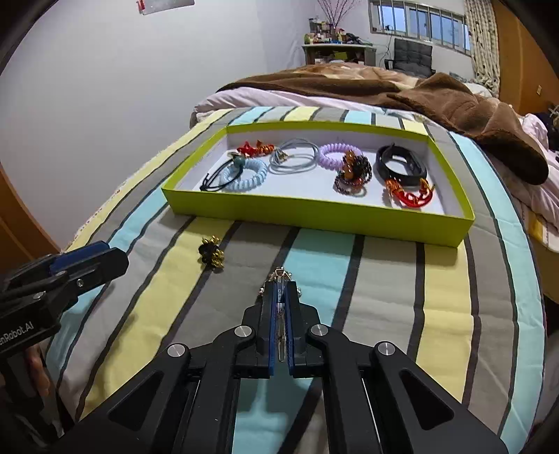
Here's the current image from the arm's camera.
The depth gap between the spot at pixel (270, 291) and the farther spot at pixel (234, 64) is 114.0 cm.
